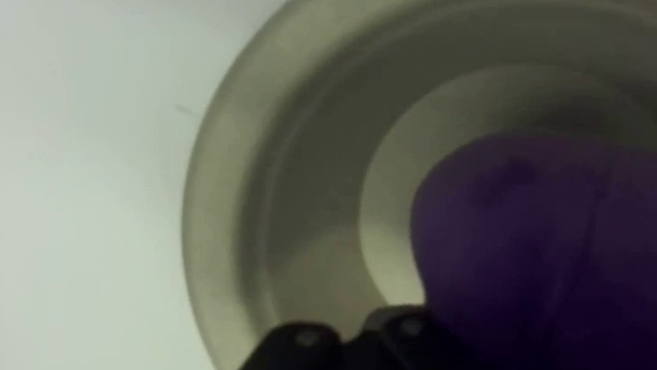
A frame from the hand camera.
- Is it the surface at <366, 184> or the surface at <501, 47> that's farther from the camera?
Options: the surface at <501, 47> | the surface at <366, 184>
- the surface at <366, 184>
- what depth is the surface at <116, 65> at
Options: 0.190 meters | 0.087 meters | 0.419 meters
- 0.190 meters
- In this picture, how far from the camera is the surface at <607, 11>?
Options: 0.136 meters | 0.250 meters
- 0.136 meters
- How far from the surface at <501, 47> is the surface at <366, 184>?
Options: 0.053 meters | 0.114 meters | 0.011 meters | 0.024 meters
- 0.053 meters
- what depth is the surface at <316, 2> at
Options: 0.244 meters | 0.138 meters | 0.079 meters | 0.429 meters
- 0.138 meters
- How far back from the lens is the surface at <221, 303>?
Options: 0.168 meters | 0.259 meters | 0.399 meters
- 0.168 meters
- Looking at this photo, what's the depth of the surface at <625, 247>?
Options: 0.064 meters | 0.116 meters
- 0.116 meters
